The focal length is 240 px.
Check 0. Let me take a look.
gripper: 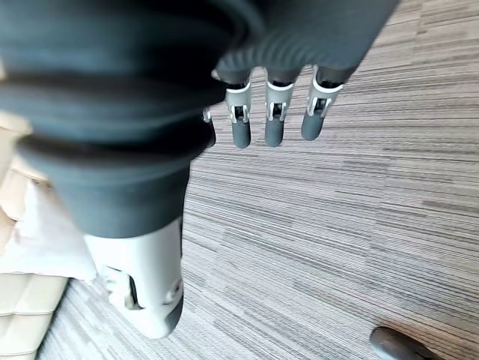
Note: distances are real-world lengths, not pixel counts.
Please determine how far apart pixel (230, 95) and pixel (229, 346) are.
83.9 centimeters.
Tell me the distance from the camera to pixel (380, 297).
59.6 centimeters.
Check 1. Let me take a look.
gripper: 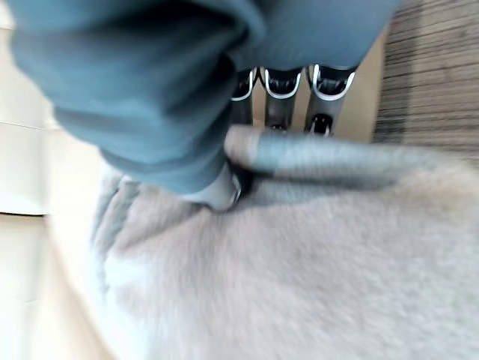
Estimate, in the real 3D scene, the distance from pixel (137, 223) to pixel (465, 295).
12.5 centimeters.
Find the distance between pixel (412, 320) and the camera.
8.3 centimeters.
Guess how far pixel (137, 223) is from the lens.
10.4 centimeters.
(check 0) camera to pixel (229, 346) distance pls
76.1 centimeters.
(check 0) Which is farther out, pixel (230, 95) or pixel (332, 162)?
Pixel (332, 162).
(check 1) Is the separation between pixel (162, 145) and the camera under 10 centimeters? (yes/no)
Yes.
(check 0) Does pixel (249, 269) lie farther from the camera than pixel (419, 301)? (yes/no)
Yes.
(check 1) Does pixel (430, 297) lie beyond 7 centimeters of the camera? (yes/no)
Yes.
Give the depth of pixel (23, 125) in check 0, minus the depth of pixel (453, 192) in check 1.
137.2 centimeters.
